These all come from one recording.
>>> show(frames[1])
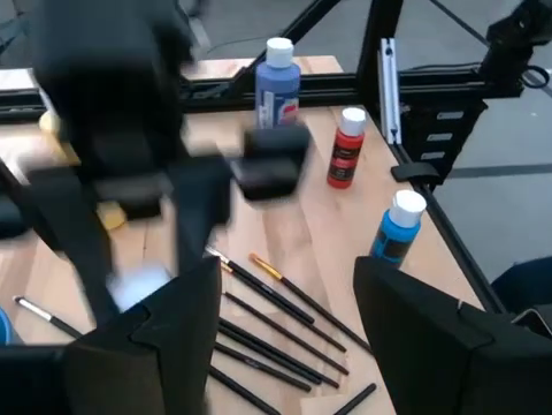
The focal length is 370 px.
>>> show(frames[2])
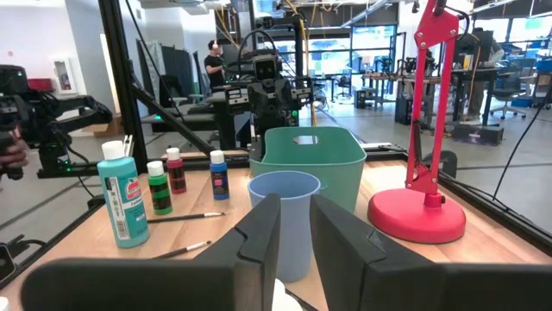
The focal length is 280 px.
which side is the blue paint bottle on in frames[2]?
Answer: left
